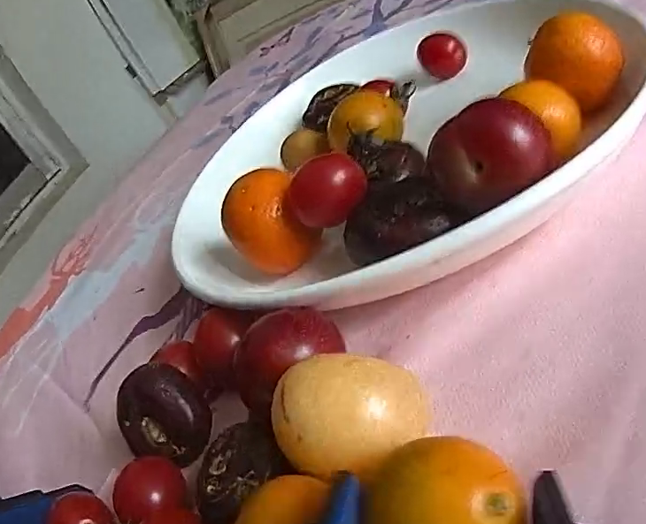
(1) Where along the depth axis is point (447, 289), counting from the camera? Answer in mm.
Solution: ~192 millimeters
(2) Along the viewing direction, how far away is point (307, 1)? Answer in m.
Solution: ~1.331 meters
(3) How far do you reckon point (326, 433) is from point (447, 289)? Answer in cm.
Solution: ~8.3 centimeters
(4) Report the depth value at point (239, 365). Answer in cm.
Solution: ~17.6 centimeters
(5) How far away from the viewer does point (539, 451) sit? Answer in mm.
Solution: ~127 millimeters
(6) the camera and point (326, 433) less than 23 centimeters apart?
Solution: yes
